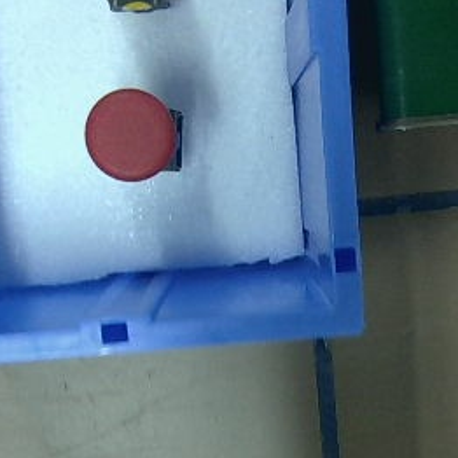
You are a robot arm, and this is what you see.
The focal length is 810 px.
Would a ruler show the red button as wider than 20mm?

Yep.

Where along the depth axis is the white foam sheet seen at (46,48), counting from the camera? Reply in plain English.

It's 399mm away.

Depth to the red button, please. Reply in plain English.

It's about 336mm away.

